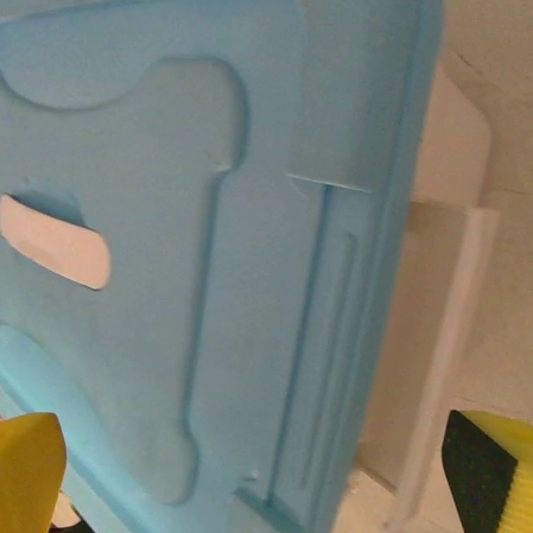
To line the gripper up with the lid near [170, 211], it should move 28 mm to the left and 17 mm up.
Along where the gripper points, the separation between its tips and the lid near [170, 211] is 83 mm.
